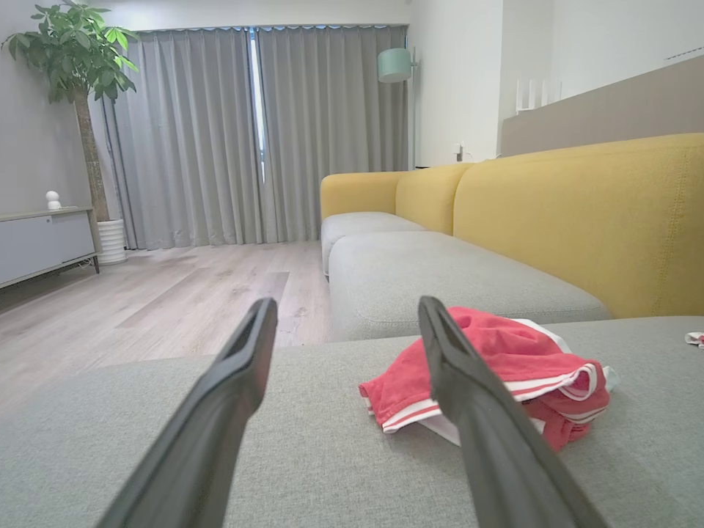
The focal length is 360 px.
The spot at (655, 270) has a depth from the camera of 69.0 cm.
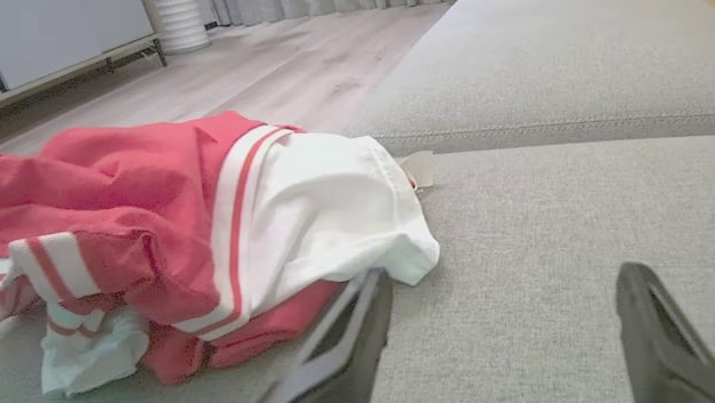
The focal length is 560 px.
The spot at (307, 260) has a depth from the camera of 25.9 cm.
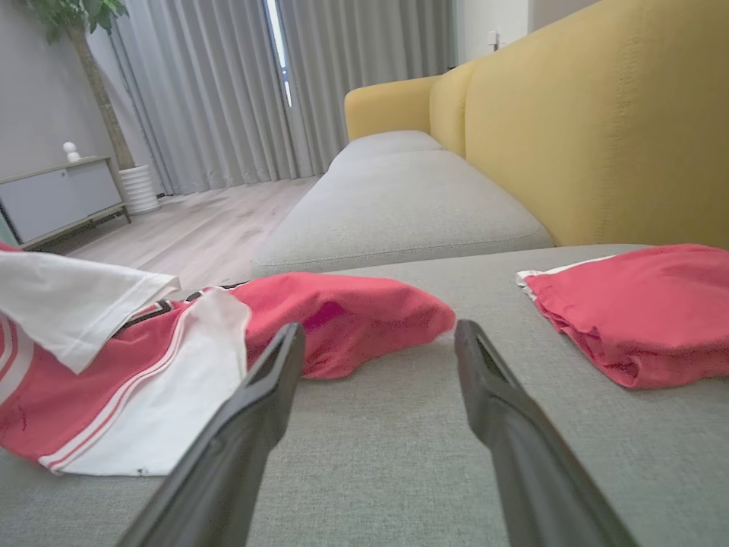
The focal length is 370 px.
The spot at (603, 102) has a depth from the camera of 51.7 cm.
